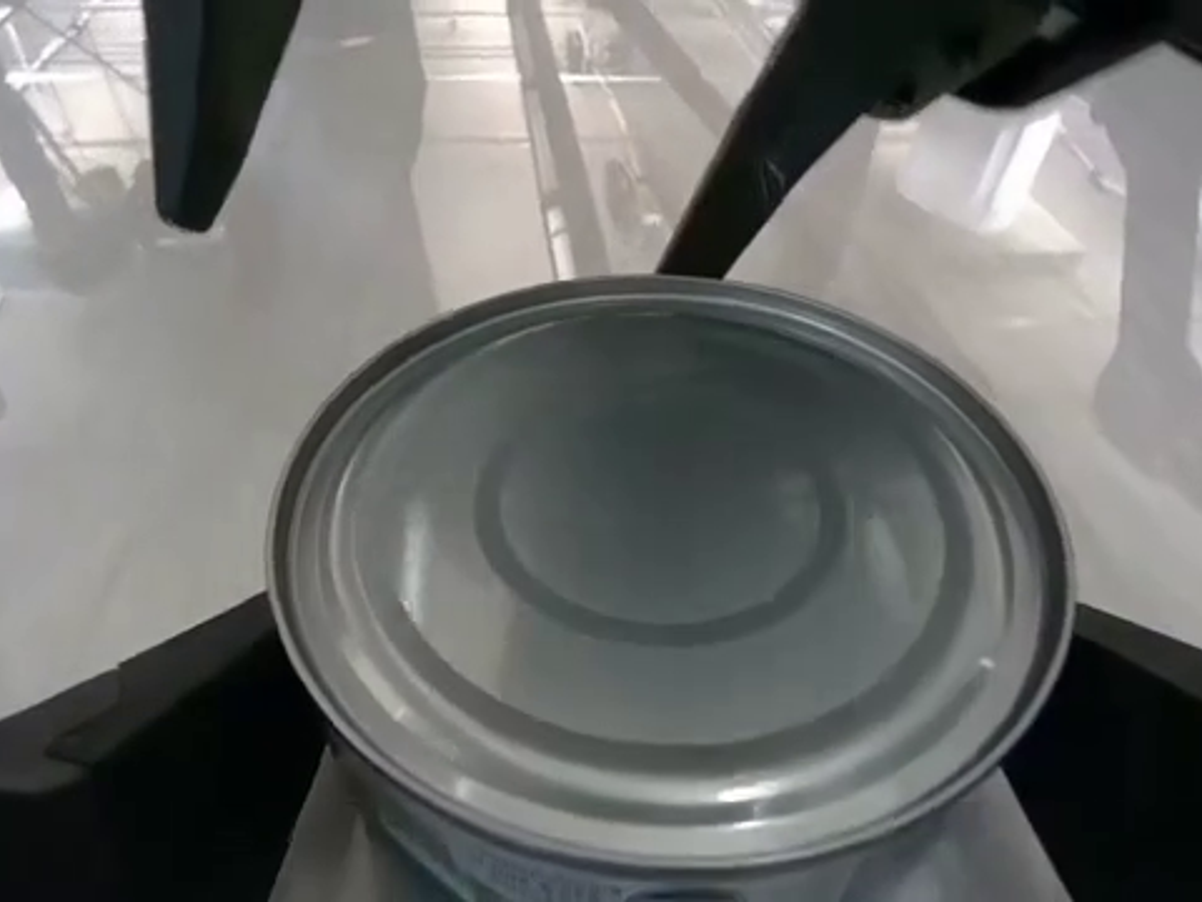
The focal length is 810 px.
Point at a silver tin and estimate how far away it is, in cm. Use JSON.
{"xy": [672, 565], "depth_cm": 8.6}
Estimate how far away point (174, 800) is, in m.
0.067
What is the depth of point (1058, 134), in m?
0.274
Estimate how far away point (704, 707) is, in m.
0.076
